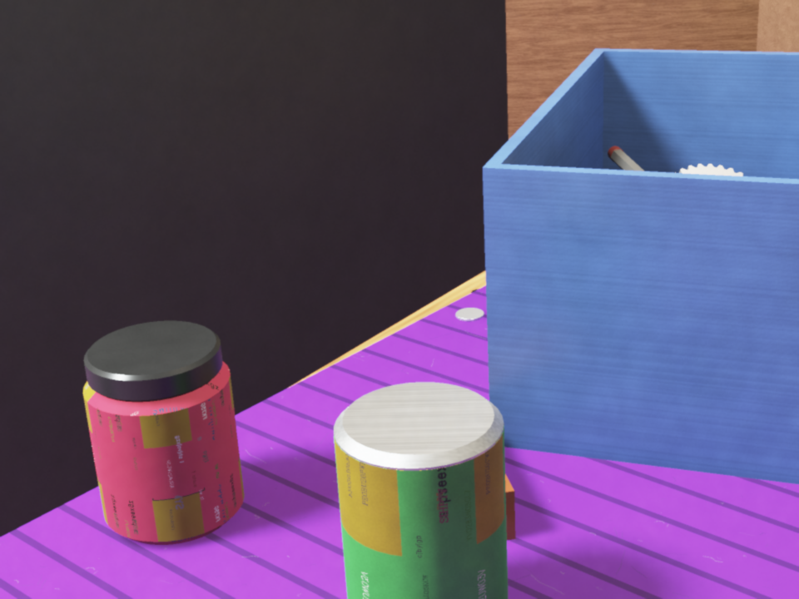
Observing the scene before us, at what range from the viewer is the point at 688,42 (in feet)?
11.79

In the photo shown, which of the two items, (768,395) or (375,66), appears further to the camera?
(375,66)

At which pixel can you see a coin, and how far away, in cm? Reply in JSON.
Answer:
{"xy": [469, 314], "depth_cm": 91.1}

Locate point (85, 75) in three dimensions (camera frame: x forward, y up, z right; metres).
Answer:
(0.960, 0.171, -0.239)

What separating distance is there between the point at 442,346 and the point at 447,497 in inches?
13.86

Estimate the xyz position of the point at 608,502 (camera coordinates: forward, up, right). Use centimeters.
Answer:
(67.6, -10.9, 11.2)

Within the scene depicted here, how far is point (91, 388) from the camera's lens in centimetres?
63.9

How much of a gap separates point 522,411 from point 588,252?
108 mm

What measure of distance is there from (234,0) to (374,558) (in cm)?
65.8

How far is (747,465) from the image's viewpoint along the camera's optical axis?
68.9 centimetres

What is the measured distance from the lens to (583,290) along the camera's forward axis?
682mm

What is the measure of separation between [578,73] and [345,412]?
1.304ft

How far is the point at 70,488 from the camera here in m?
1.03

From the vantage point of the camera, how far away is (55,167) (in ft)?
3.13

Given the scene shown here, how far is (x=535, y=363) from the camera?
2.326 ft

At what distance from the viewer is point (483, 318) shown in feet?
2.98

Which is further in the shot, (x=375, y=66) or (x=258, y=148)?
(x=375, y=66)

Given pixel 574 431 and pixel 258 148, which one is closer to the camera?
pixel 574 431
